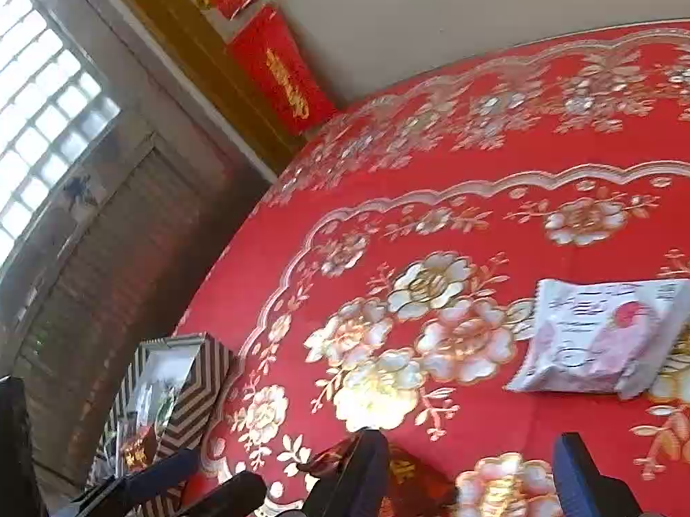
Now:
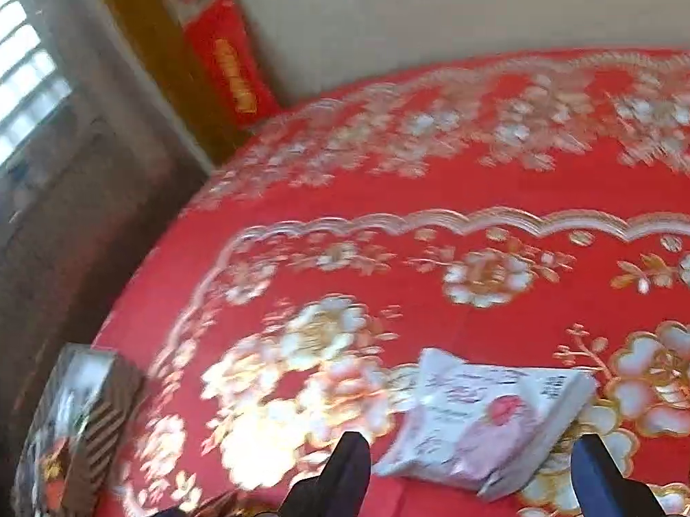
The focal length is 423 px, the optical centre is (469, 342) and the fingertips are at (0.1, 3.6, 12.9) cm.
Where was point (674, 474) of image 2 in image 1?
out of view
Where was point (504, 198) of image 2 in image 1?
[585, 157]
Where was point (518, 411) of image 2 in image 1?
[641, 312]
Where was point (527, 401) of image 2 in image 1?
[647, 304]
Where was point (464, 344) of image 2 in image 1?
[576, 274]
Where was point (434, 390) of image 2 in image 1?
[558, 309]
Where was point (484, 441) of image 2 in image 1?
[615, 342]
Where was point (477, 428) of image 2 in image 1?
[606, 332]
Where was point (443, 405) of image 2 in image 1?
[570, 318]
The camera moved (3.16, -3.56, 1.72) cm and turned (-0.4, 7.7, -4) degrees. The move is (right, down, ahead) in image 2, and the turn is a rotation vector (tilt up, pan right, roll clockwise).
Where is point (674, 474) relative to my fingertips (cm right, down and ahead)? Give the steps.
In image 1: out of view, so can't triangulate
Depth by eye ~ 14.6 cm
Right of the camera ~ 8.0 cm
Down from the camera ~ 5.2 cm
Offset = (right, down, depth) - fingertips = (8.0, 5.2, 14.6) - (0.1, 3.6, 12.9) = (7.9, 1.6, 1.7) cm
Between the fingers? no
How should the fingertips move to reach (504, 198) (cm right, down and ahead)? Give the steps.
In image 1: (585, 157)
Lens distortion: too large to triangulate
Depth by eye ~ 26.3 cm
Right of the camera ~ 2.3 cm
Down from the camera ~ -9.4 cm
Offset = (right, down, depth) - fingertips = (2.3, -9.4, 26.3) - (0.1, 3.6, 12.9) = (2.2, -13.0, 13.4) cm
Between the fingers? no
